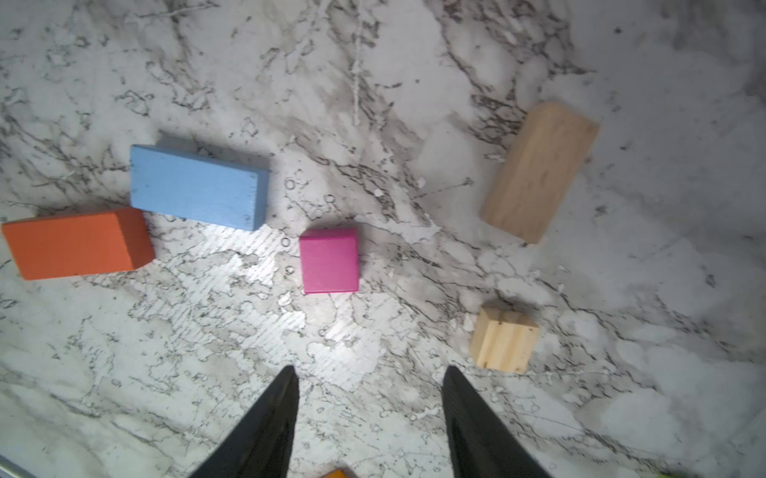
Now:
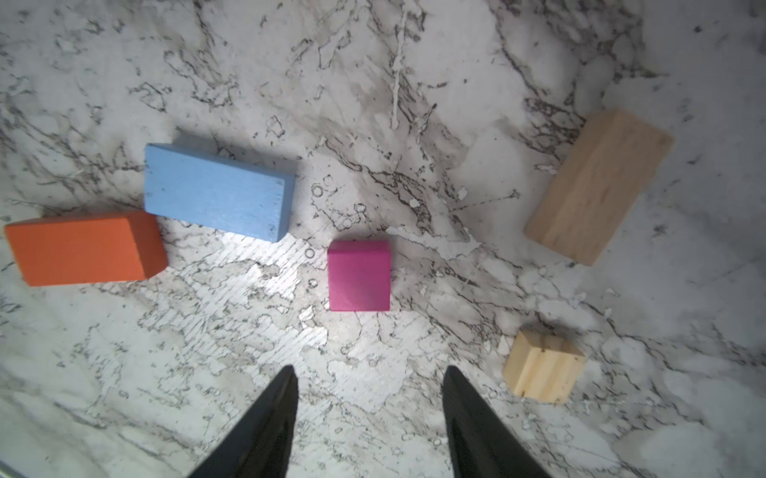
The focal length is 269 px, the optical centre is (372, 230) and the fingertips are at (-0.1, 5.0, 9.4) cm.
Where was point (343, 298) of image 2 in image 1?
[317, 282]
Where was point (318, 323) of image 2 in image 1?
[296, 307]
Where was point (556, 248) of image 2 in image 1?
[505, 228]
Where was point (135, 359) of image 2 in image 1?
[126, 348]
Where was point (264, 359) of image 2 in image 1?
[247, 344]
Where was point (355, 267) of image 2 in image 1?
[327, 253]
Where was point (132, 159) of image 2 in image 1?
[119, 161]
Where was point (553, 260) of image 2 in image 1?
[508, 241]
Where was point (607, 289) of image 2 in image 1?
[559, 266]
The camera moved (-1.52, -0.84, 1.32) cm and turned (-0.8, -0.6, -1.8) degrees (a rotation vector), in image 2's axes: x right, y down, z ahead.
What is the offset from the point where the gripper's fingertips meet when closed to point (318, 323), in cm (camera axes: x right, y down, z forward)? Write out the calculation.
Same point in image 1: (296, 307)
Lens distortion: small, but non-square pixels can throw off triangulation
Estimated depth ≈ 15.0 cm
Right of the camera ≈ -3.0 cm
Down from the camera ≈ 4.9 cm
Offset = (right, down, depth) − fingertips = (-3.0, 4.9, 15.0) − (-0.1, 5.0, 9.4) = (-2.9, -0.1, 5.6) cm
Between the fingers? no
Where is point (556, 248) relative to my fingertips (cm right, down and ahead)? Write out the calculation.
Same point in image 1: (505, 228)
Lens distortion: small
Corrected for the turn = (505, 228) rotated by (0.8, 0.6, 1.8) degrees = (509, 228)
Disparity in x = 509 − 556 = -47 px
Pixels from centre = 509 − 372 = 137 px
Depth = (focal length × move right − pixels from centre × move ahead) ÷ disparity = (269 × (-1.52) − 137 × 1.32) ÷ (-47) = (-408.88 − 180.84) ÷ (-47) = -589.72 ÷ (-47) = 12.5 cm
Right of the camera = (x − centre x) × depth ÷ focal length = (556 − 372) × 12.5 ÷ 269 = 8.6 cm
Down from the camera = (y − centre y) × depth ÷ focal length = (248 − 230) × 12.5 ÷ 269 = 0.8 cm
Offset = (right, down, depth) − fingertips = (8.6, 0.8, 12.5) − (-0.1, 5.0, 9.4) = (8.7, -4.2, 3.1) cm
Between the fingers? no
